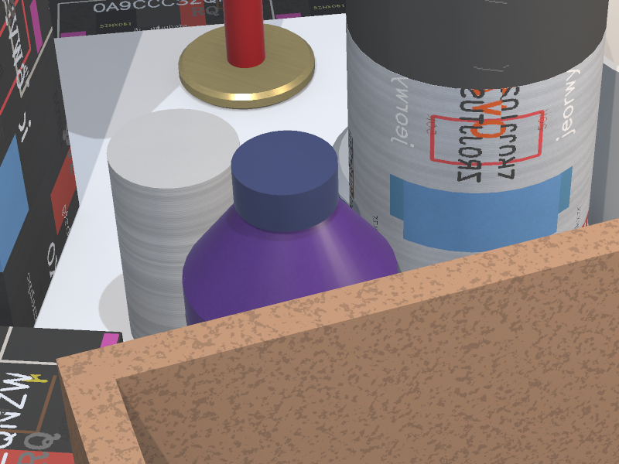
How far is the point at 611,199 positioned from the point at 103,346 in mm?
188

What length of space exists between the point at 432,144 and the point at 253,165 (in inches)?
2.05

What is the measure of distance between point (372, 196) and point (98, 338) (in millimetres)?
112

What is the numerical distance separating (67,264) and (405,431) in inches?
8.42

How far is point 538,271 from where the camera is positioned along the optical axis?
0.444 m

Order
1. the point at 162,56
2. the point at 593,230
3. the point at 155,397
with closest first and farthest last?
the point at 155,397
the point at 593,230
the point at 162,56

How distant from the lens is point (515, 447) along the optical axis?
0.486m

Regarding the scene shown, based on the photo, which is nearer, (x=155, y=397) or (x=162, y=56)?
(x=155, y=397)

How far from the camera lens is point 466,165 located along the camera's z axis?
1.559 feet

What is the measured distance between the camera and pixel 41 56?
59.9cm

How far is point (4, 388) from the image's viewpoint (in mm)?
535

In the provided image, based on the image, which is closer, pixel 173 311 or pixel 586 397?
pixel 586 397

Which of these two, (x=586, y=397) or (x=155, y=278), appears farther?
(x=155, y=278)

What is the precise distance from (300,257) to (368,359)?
0.039 m

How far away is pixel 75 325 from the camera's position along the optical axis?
611mm

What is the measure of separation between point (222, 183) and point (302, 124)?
6.19 inches

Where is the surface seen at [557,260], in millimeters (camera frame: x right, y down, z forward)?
(67, 8, 448)

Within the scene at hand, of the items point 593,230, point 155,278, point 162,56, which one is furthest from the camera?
point 162,56

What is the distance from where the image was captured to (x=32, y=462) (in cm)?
51.0

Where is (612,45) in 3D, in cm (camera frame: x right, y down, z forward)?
(10.9, -6.7, 59.9)

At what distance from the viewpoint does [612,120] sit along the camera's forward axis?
1.867ft

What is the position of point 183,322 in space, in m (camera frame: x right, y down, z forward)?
(-0.044, 0.032, 0.581)

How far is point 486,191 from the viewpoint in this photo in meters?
0.481
